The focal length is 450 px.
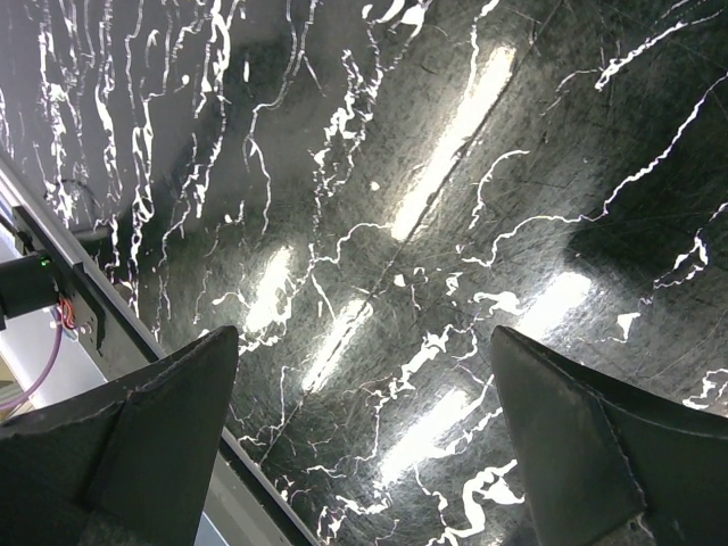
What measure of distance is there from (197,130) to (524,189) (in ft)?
0.706

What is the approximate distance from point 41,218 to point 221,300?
32.8 centimetres

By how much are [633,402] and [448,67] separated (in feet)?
0.475

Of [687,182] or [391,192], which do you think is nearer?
[687,182]

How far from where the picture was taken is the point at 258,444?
1.229 feet

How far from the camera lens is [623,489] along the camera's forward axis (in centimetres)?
7.3

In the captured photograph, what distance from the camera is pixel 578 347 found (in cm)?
18.3

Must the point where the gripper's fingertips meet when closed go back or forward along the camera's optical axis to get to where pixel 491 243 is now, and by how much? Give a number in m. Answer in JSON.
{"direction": "forward", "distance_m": 0.042}

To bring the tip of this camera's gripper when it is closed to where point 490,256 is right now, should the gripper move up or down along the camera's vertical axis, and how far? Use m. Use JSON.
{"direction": "up", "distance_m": 0.029}

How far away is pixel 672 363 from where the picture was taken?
16.3 cm

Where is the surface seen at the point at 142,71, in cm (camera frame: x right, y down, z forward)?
(-15.5, -14.2, 30.3)

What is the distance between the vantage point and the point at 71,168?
0.426 metres

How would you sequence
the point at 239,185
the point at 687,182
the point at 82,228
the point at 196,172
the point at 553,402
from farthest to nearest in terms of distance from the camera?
the point at 82,228 → the point at 196,172 → the point at 239,185 → the point at 687,182 → the point at 553,402

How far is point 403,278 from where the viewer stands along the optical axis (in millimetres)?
226

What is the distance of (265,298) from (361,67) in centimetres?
16.3

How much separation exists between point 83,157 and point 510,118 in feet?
1.285

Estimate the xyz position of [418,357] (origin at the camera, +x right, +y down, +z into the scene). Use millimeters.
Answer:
(26, 42, 237)

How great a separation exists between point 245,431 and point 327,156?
26.3cm

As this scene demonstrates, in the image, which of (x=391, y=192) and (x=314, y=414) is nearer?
(x=391, y=192)

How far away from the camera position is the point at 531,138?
16.8 cm

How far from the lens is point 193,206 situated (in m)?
0.318

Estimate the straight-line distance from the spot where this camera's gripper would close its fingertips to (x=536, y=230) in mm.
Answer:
84

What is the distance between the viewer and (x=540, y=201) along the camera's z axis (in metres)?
0.173

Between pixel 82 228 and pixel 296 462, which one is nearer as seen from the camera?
pixel 296 462

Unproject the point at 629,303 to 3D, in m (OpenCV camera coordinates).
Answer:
(0.098, 0.009, 0.166)

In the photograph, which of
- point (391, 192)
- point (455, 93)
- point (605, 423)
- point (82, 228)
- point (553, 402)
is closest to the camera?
point (605, 423)

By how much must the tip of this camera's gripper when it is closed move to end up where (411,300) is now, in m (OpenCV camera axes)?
(0.024, -0.008, 0.079)
